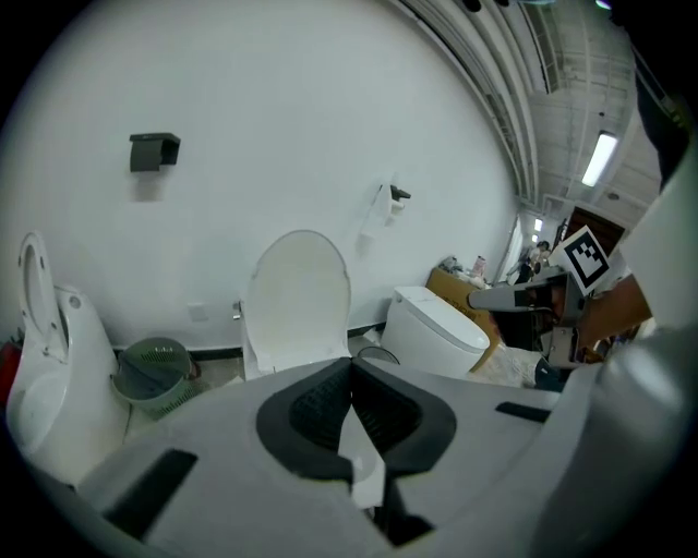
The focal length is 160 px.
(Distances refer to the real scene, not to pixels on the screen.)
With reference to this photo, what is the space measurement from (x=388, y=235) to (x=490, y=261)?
291.7 cm

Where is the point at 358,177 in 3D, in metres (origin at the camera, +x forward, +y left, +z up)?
(0.767, -0.049, 0.519)

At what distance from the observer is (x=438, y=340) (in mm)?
847

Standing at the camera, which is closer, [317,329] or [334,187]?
[317,329]

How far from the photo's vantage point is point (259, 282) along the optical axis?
43.0 centimetres

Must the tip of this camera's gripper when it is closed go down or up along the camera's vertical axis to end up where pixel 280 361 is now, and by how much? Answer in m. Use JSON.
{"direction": "down", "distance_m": 0.224}

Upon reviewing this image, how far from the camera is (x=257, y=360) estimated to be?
17.60 inches

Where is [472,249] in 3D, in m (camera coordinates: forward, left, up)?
(1.869, -1.642, 0.388)

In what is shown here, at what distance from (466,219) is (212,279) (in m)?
2.157

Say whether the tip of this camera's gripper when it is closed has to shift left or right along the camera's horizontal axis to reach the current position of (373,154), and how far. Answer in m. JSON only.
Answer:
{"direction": "right", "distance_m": 0.123}

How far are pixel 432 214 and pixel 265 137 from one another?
1199 millimetres

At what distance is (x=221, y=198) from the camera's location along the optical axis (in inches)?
20.53

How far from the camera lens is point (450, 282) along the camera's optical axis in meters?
1.348

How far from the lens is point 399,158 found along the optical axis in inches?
32.55

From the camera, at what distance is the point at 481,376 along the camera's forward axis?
1.191 metres

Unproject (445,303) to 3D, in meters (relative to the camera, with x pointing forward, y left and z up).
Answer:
(1.145, -0.737, -0.194)

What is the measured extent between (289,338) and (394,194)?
86.3cm

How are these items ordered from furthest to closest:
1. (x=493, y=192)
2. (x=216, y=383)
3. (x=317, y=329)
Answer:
(x=493, y=192) → (x=216, y=383) → (x=317, y=329)

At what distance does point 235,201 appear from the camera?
553 mm

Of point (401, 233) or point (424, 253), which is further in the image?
point (424, 253)

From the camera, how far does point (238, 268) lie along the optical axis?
2.212ft

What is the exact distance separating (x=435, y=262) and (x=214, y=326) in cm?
177.9

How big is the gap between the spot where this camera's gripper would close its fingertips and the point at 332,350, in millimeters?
545

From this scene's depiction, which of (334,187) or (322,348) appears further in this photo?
(334,187)

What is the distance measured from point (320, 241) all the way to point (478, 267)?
66.19 inches

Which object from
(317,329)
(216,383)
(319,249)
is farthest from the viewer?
(216,383)

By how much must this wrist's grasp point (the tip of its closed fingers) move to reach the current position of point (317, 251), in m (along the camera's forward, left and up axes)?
(0.399, 0.105, 0.138)
